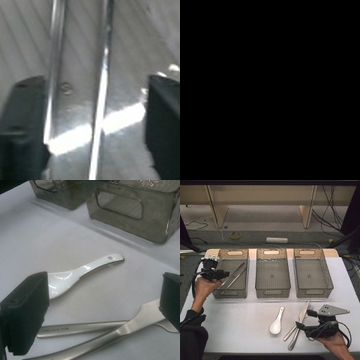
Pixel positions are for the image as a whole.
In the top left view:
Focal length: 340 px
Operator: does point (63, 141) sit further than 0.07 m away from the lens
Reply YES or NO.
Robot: YES
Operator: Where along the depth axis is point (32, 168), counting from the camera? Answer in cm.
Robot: About 7 cm.
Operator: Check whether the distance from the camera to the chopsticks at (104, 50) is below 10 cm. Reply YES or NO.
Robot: NO
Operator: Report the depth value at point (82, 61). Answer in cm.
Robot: It's about 21 cm away.
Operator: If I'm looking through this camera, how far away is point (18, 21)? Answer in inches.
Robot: 8 in or so.
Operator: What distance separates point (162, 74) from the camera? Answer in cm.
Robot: About 21 cm.
